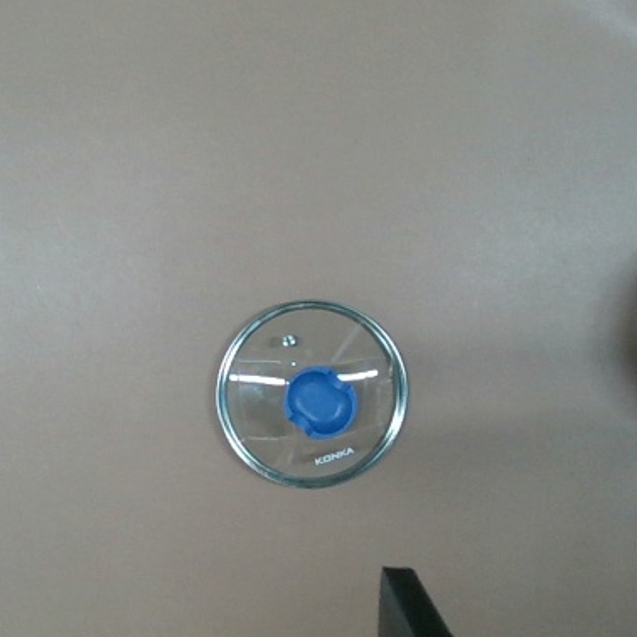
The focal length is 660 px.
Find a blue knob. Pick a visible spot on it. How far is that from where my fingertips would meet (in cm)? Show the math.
Where the fingertips would meet: at (188, 604), depth ~ 16.4 cm
Blue knob: at (319, 401), depth ~ 54.7 cm
Forward = object depth - fingertip depth = 54.7 - 16.4 = 38.3 cm
Right of the fingertips ~ 8.5 cm
Down from the fingertips ~ -2.5 cm
Total distance = sqrt(forward**2 + right**2 + down**2) = sqrt(38.3**2 + 8.5**2 + (-2.5)**2) = 39.3 cm
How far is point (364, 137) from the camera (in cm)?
58.8
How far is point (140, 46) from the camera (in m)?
0.582
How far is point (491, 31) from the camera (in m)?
0.583
